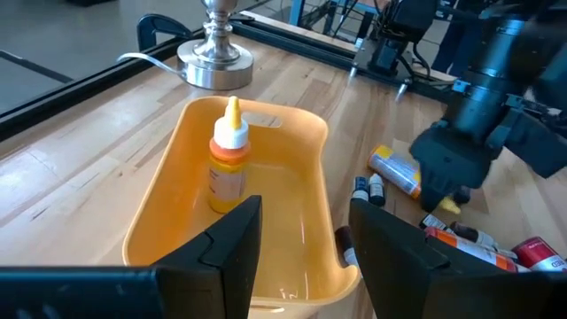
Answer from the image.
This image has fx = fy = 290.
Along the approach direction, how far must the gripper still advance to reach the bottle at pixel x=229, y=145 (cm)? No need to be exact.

Around 12 centimeters to go.

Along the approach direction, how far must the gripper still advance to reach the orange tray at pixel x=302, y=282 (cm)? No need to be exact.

Around 10 centimeters to go.

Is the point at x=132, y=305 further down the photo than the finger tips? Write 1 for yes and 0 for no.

1.

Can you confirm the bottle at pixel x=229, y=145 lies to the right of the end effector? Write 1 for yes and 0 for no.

0

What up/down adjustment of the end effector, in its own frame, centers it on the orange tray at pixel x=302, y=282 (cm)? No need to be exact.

Shift 13 centimeters down.

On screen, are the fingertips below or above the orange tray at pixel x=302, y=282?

In the image, the fingertips are above the orange tray at pixel x=302, y=282.

